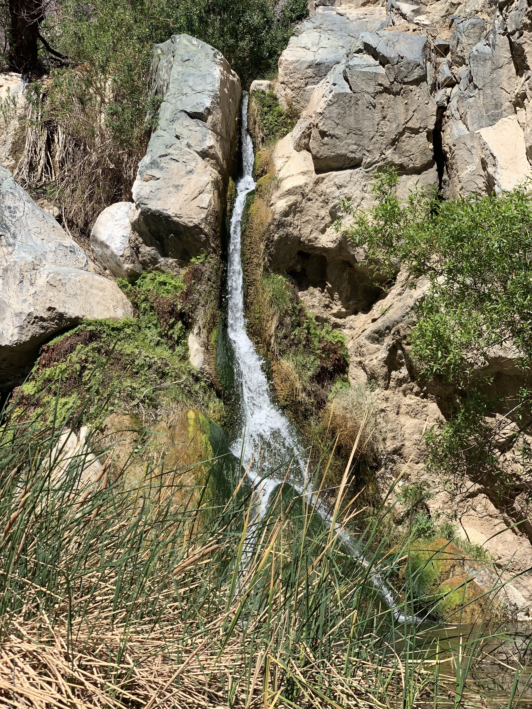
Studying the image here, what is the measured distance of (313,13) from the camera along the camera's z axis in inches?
608

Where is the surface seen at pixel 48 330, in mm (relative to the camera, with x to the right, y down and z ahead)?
(-3356, -369, 8766)

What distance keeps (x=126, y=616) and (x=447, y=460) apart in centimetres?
565

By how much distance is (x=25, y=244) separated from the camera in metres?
9.14

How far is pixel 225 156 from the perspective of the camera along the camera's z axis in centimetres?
1089

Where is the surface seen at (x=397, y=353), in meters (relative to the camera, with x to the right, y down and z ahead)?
(1.97, -0.01, 8.46)

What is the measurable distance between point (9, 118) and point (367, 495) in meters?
10.6

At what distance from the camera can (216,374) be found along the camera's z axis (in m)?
9.20

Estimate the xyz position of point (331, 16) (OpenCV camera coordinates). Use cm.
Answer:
(147, -761, 1276)

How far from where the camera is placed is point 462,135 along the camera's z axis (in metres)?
8.91

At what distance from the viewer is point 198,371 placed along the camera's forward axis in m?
8.88

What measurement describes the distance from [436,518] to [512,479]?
109 cm

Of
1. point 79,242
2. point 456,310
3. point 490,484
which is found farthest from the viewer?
point 79,242

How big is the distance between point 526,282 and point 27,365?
7283 mm

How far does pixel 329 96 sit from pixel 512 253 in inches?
201

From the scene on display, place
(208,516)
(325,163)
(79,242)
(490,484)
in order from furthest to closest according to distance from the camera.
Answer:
(79,242)
(325,163)
(490,484)
(208,516)

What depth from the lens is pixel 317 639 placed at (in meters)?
2.05

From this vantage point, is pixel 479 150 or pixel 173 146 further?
pixel 173 146

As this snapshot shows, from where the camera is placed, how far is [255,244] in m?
10.4

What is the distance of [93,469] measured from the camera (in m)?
5.08

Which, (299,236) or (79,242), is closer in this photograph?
(299,236)

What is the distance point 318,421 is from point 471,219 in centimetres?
388

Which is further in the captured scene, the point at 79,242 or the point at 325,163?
the point at 79,242
